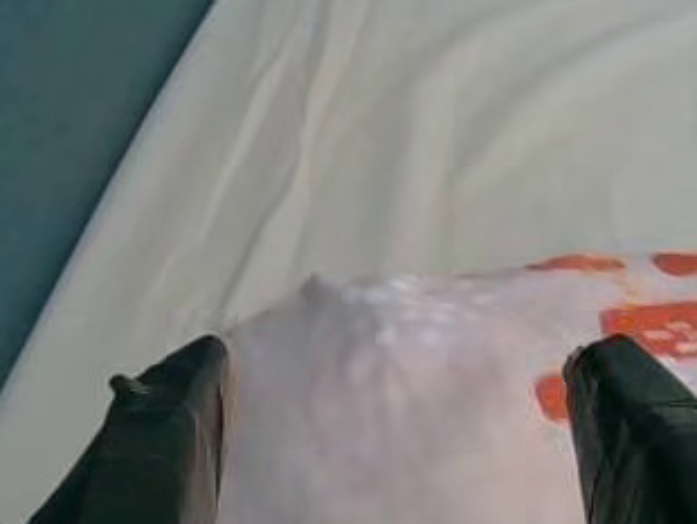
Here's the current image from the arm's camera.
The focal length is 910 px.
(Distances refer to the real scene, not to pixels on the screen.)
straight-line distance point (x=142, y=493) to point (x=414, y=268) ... 450 millimetres
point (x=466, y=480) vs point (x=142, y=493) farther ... point (x=466, y=480)
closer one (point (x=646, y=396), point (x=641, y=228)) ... point (x=646, y=396)
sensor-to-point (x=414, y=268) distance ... 522 millimetres
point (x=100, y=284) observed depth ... 554 millimetres
